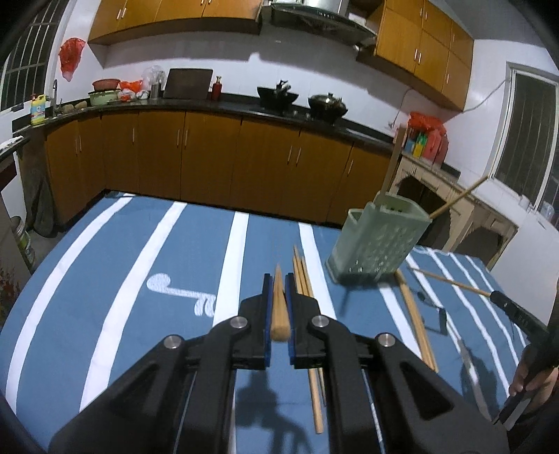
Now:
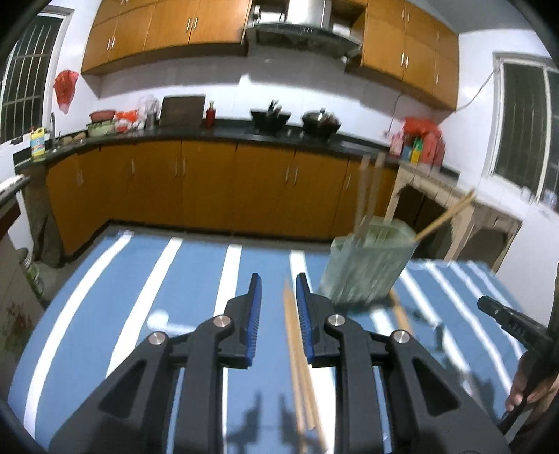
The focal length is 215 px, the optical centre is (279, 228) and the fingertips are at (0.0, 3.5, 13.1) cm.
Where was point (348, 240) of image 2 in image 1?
[367, 207]
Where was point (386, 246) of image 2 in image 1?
[402, 217]
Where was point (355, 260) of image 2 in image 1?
[373, 228]
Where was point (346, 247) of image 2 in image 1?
[365, 213]
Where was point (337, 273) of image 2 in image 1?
[353, 243]
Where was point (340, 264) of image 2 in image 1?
[358, 231]
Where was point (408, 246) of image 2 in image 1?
[424, 221]
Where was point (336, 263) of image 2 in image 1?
[355, 229]
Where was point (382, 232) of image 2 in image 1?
[396, 205]
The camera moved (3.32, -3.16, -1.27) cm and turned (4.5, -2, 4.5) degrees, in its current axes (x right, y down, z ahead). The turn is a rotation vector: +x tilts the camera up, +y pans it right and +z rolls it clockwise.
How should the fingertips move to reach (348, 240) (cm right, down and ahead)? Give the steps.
Match in image 1: (367, 207)
Lens distortion: too large to triangulate
Depth by eye ≈ 27.2 cm
Right of the camera ≈ 9.1 cm
Down from the camera ≈ 1.6 cm
From the fingertips = (right, down, depth) − fingertips = (9.1, 1.6, 27.2) − (0.0, 3.5, 13.1) = (9.1, -1.9, 14.1) cm
Is that point where the fingertips would close? no
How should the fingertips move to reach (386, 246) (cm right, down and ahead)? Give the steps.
Match in image 1: (402, 217)
Lens distortion: too large to triangulate
Depth by eye ≈ 27.2 cm
Right of the camera ≈ 14.9 cm
Down from the camera ≈ 2.6 cm
From the fingertips = (right, down, depth) − fingertips = (14.9, 2.6, 27.2) − (0.0, 3.5, 13.1) = (14.9, -0.9, 14.1) cm
Is that point where the fingertips would close? no
